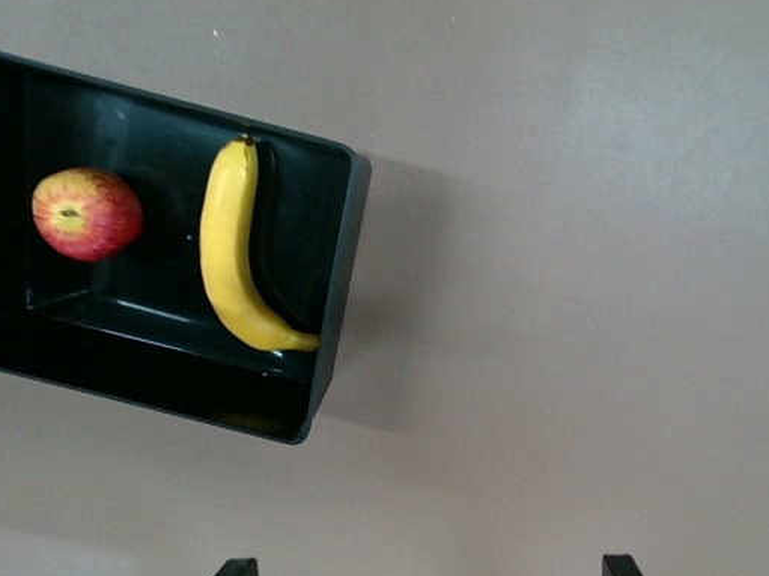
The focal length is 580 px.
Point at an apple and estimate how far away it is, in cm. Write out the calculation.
Pixel: (85, 214)
Edges: (87, 169), (87, 262)
Size in the image = 262 - 169 = 93 px
Actual size ~ 7.5 cm
Distance from the camera = focal length * actual size / size in the image = 580 * 7.5 / 93 = 46.8 cm
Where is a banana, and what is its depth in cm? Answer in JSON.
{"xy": [234, 248], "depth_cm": 49.2}
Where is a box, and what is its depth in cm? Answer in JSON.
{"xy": [328, 301], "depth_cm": 43.6}
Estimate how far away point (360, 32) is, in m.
0.47
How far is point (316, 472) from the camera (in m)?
0.60
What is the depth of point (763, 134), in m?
0.47
